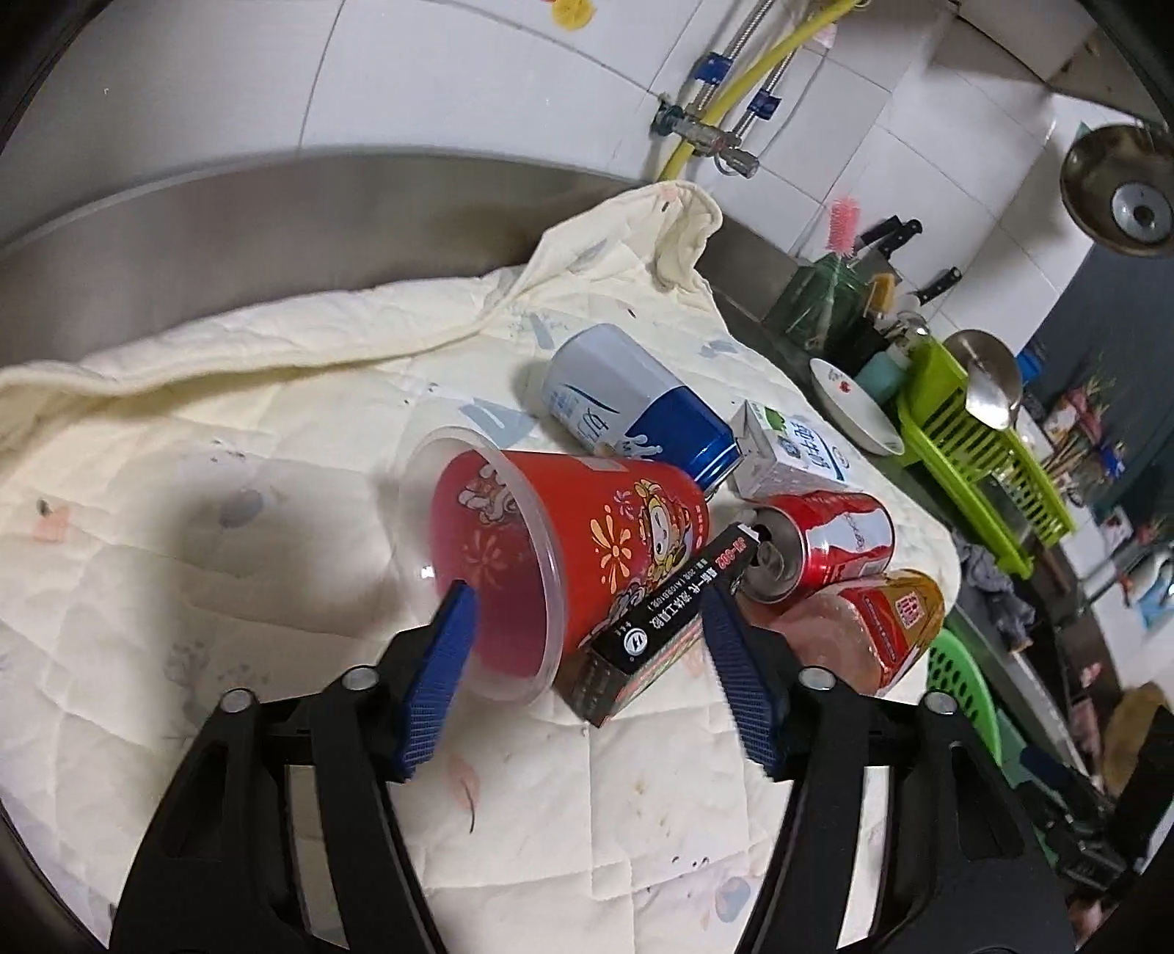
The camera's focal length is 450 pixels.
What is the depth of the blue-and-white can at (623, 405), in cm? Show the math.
Physical size ≈ 11.0 cm
Endpoints: (558, 349), (716, 486)
Size in the image = √((716 − 558)² + (486 − 349)²) = 209 px
Distance from the camera = focal length × physical size / size in the image = 450 × 11.0 / 209 = 23.7 cm
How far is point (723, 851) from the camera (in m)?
0.137
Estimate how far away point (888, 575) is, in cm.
22.1
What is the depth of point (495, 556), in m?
0.150
